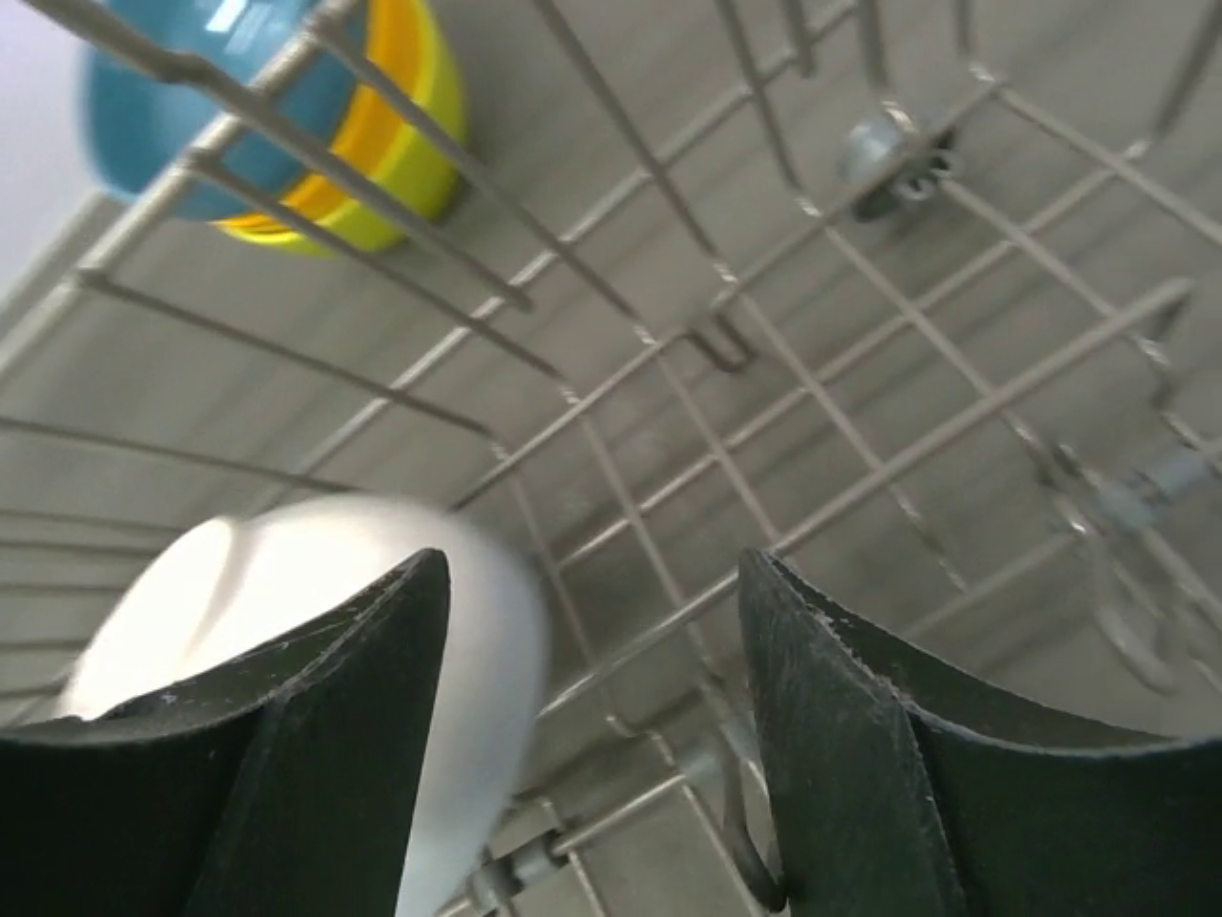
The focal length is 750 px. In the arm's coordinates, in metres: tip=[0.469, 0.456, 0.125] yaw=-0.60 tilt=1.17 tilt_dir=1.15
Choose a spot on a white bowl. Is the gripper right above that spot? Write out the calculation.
White bowl: pixel (239, 583)
Going straight down, the gripper lands at: (705, 601)
Gap right in the image ≈ -0.062 m
Gap up in the image ≈ -0.005 m, ignoring height (the point only appears above the landing spot because of the viewpoint)
Image right, in the arm's axes = (cos(yaw), sin(yaw)) = (cos(-0.60), sin(-0.60)) = (0.825, -0.565)
Image up, in the arm's axes = (-sin(yaw), cos(yaw)) = (0.565, 0.825)
Move = gap right * image right + gap up * image up = -0.062 * (0.825, -0.565) + (-0.005) * (0.565, 0.825) = (-0.054, 0.031) m
New position = tip + move = (0.469, 0.456) + (-0.054, 0.031) = (0.415, 0.487) m
Length of the move = sqrt((-0.054)^2 + 0.031^2) = 0.062 m
Lined up (within 0.02 m)? 0.062 >= 0.02, so no
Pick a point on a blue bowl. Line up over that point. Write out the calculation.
Blue bowl: pixel (142, 119)
Going straight down, the gripper lands at: (705, 601)
Gap right in the image ≈ -0.175 m
Gap up in the image ≈ 0.164 m
Image right, in the arm's axes = (cos(yaw), sin(yaw)) = (cos(-0.60), sin(-0.60)) = (0.825, -0.565)
Image up, in the arm's axes = (-sin(yaw), cos(yaw)) = (0.565, 0.825)
Move = gap right * image right + gap up * image up = -0.175 * (0.825, -0.565) + 0.164 * (0.565, 0.825) = (-0.052, 0.234) m
New position = tip + move = (0.469, 0.456) + (-0.052, 0.234) = (0.417, 0.690) m
Length of the move = sqrt((-0.052)^2 + 0.234^2) = 0.240 m
Lined up already (within 0.02 m)? 0.240 >= 0.02, so no
